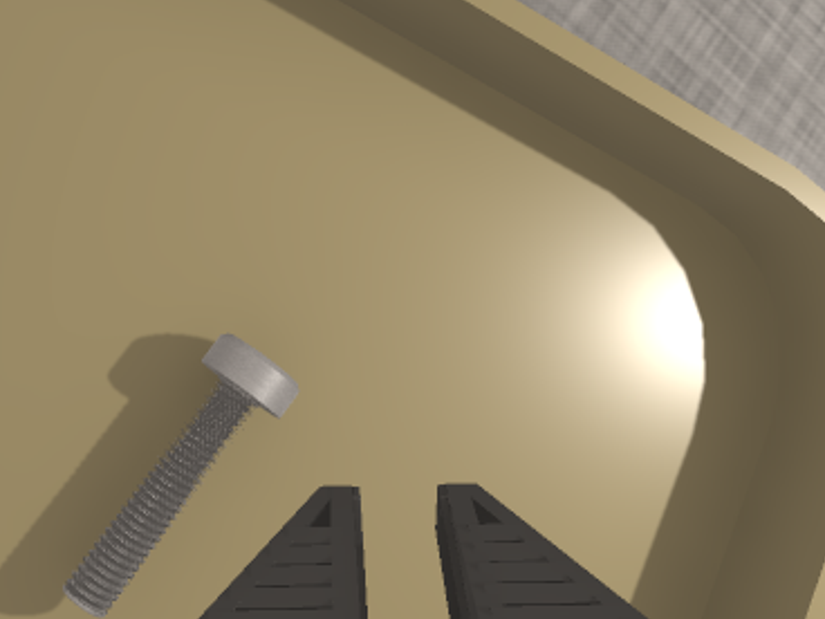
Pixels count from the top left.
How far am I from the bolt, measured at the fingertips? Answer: 8.6 centimeters
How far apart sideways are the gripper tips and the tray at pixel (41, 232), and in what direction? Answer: left by 7.6 centimeters
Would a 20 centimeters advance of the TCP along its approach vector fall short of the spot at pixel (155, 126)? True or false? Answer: false
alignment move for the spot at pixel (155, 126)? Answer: left by 5.1 centimeters and up by 1.9 centimeters
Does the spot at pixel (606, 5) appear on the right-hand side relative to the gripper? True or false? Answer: true
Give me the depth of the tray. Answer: 21.9 centimeters
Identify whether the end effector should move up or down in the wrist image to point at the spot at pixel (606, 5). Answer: up
